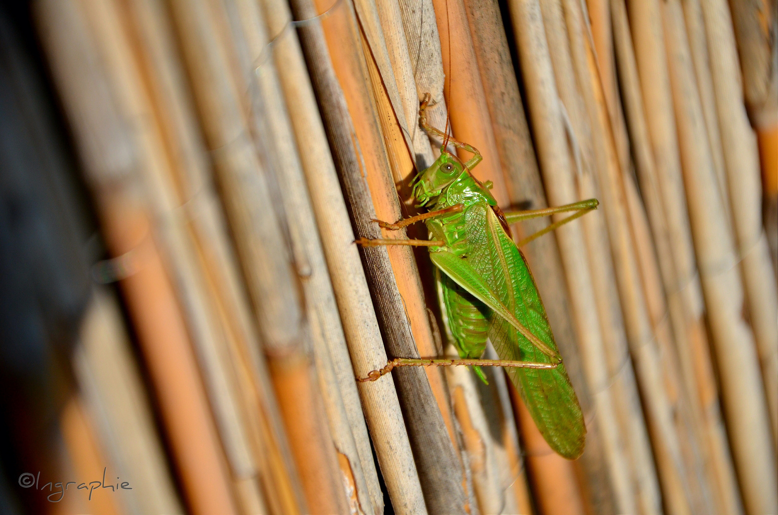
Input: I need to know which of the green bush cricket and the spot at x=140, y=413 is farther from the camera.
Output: green bush cricket
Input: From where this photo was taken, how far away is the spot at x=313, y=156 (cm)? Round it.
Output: 5
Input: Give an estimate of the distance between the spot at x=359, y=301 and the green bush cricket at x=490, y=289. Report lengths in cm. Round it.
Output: 2
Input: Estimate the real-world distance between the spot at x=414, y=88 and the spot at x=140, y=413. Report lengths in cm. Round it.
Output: 5
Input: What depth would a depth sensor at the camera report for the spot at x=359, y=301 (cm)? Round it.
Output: 5
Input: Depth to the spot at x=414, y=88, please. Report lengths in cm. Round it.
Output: 6
